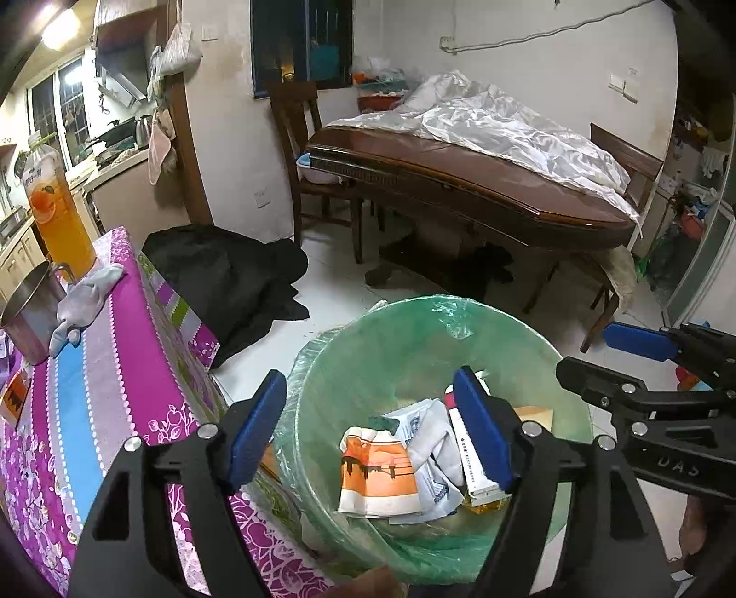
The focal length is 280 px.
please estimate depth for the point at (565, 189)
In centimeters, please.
50.5
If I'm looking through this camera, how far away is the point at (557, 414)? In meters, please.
0.208
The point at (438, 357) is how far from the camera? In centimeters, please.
29.7
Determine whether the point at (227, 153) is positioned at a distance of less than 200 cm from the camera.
Yep
